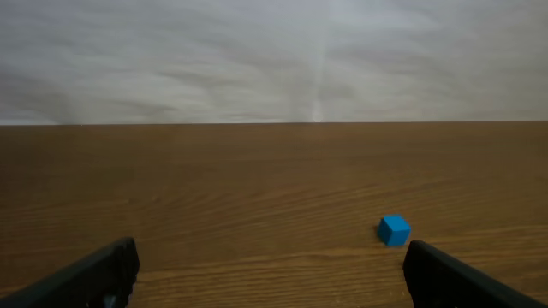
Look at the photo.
(1) How far are the gripper fingertips from the small blue cube @ x=395, y=229?
Solution: approximately 28.9 centimetres
